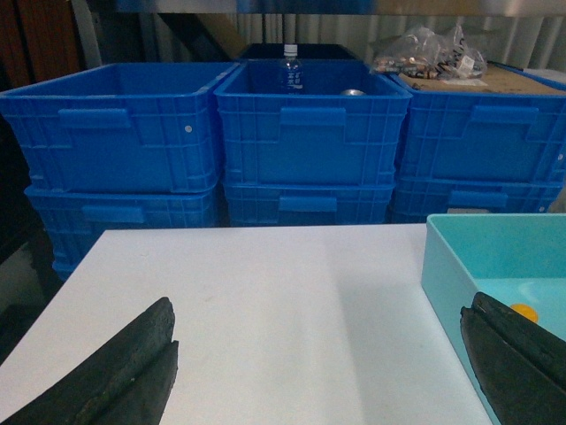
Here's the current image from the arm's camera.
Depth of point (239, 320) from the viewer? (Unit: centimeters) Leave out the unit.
42.1
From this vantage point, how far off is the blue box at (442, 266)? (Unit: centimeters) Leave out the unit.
39.4
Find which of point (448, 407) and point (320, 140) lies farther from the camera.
point (320, 140)
